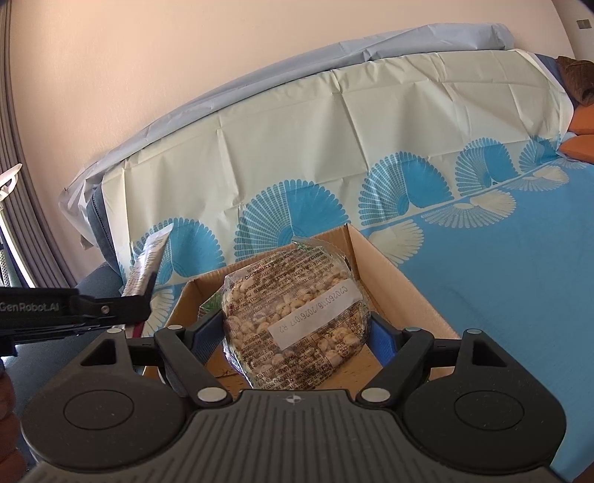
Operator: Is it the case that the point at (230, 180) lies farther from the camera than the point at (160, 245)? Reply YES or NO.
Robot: YES.
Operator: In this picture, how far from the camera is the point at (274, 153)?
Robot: 25.5 inches.
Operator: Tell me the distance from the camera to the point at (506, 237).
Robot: 17.1 inches.
